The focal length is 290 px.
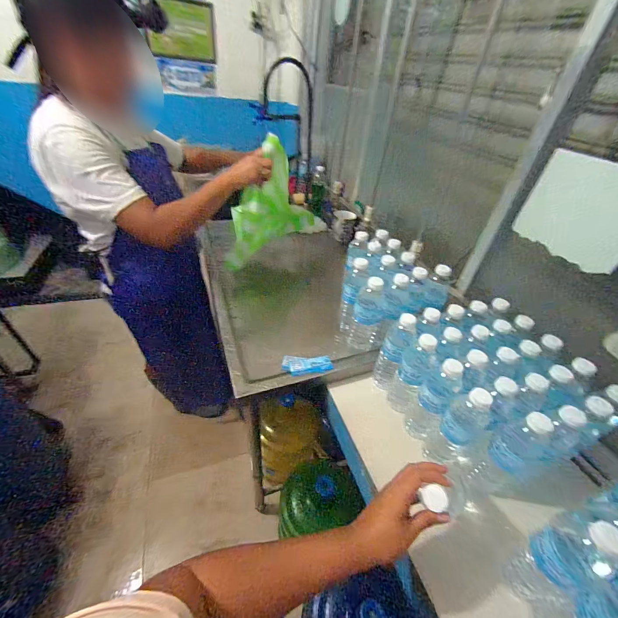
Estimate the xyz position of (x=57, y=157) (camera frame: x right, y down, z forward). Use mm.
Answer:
(-523, -315, 604)

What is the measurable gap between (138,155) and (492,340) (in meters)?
0.952

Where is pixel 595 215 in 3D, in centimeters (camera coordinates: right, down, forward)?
(51.3, -16.8, 52.0)

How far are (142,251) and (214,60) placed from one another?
119.0 cm

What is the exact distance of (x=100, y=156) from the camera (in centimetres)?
65.0

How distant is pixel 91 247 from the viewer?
800 millimetres

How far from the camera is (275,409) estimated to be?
3.552 feet

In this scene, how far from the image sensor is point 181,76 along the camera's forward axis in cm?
142.1

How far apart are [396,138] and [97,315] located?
1.957 m

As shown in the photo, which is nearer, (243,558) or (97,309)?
(243,558)

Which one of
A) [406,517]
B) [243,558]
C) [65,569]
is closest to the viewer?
[243,558]

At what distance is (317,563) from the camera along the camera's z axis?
34.9 centimetres

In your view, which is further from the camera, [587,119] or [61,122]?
[587,119]

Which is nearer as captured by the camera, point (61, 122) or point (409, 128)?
point (61, 122)

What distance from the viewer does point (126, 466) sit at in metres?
1.291

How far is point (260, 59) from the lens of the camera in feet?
4.816

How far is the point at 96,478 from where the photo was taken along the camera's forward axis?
122.5cm

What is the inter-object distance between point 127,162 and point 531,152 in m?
0.893

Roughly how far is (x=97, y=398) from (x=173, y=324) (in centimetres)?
113.0

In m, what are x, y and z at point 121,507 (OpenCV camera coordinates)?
(-0.744, 0.791, 1.155)

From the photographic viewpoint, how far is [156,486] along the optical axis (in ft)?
4.186

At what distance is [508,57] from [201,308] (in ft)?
4.073

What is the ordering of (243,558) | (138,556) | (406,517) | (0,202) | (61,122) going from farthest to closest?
1. (0,202)
2. (138,556)
3. (61,122)
4. (406,517)
5. (243,558)
